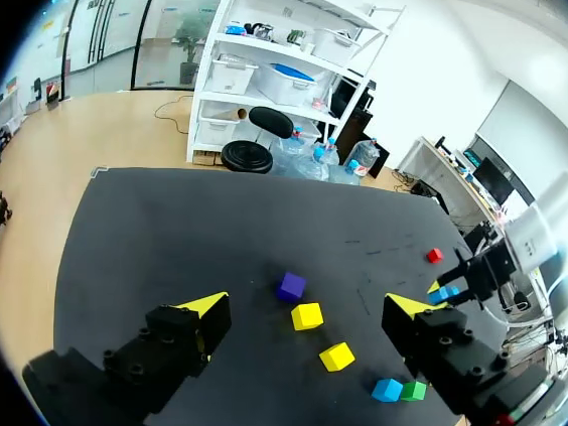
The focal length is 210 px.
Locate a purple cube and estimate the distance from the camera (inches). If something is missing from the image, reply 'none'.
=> x=291, y=286, 10.7 in
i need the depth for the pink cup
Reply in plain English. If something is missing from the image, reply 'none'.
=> none
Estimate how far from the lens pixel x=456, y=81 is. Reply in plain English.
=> 60.9 in.
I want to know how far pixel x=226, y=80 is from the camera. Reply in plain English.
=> The depth is 43.7 in.
